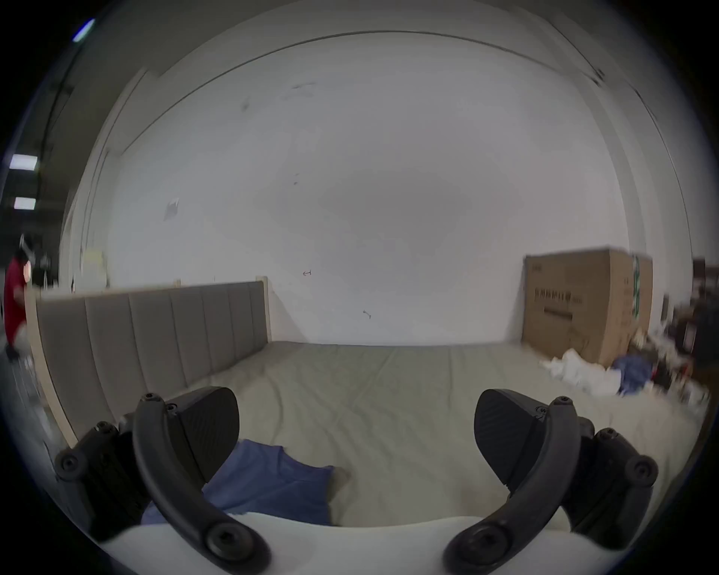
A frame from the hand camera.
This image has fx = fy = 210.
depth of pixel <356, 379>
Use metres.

Approximately 0.72 metres.

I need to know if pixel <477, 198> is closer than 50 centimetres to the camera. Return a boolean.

False

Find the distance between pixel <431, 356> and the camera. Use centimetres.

That's 91 centimetres.

